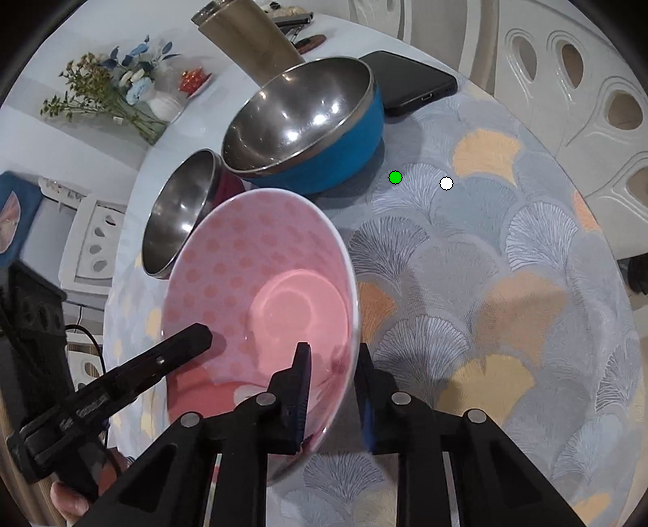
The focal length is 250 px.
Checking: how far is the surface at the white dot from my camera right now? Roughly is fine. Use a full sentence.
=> The surface at the white dot lies at roughly 14 centimeters from the camera.
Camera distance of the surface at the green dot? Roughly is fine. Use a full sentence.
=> The surface at the green dot is at a depth of 15 centimeters.
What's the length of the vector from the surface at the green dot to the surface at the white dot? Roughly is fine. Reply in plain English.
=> Straight-line distance, the surface at the green dot to the surface at the white dot: 4 centimeters.
